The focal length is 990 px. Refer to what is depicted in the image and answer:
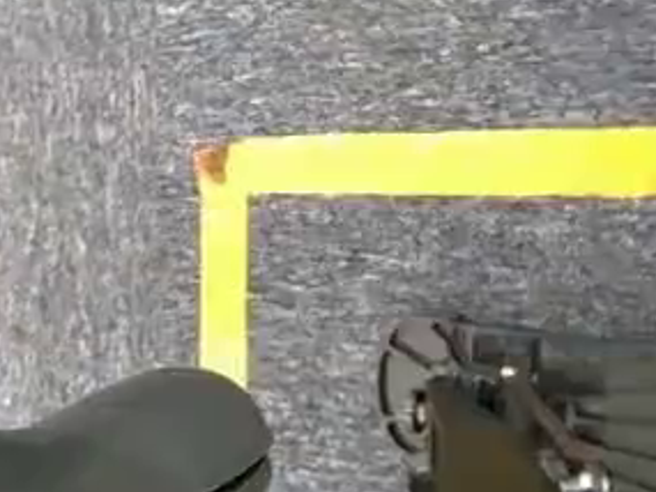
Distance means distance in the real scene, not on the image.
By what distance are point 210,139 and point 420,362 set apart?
23.9cm

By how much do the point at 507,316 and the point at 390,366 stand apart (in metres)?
0.09

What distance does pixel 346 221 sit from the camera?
71.2cm

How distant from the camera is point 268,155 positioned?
740mm

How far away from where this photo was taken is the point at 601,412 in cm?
61.0

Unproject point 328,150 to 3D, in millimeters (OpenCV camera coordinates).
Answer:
(-1, -70, 714)

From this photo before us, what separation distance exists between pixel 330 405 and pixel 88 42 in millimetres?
364

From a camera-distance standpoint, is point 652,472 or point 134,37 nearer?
point 652,472

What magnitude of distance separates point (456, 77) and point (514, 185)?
8.2 cm

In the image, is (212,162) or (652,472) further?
(212,162)

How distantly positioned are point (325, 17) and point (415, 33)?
72mm

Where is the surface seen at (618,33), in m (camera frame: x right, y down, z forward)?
(0.177, -0.132, 0.607)

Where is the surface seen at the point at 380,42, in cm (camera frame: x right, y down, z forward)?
(3.6, -14.3, 68.4)

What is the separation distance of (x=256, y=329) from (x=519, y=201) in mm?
230

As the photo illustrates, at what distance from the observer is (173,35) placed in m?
0.77

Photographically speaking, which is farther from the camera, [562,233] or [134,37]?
[134,37]

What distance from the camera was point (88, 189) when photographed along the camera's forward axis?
0.83 metres

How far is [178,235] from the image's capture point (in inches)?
31.08

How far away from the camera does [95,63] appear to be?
81.7cm

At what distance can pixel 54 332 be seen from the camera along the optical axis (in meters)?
0.87

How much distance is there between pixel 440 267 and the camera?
0.68m
